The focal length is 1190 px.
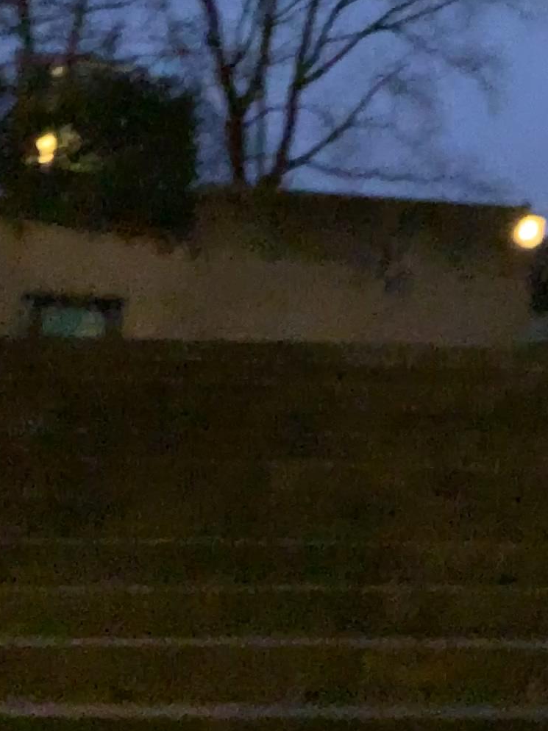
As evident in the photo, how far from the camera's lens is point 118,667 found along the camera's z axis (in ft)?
13.1

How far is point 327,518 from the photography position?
503 centimetres

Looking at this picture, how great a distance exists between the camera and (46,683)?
391 centimetres

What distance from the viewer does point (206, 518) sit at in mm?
5011

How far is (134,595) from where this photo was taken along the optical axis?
442cm

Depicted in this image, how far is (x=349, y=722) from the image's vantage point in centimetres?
374

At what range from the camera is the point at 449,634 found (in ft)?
13.7

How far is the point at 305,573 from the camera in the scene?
4.56 meters
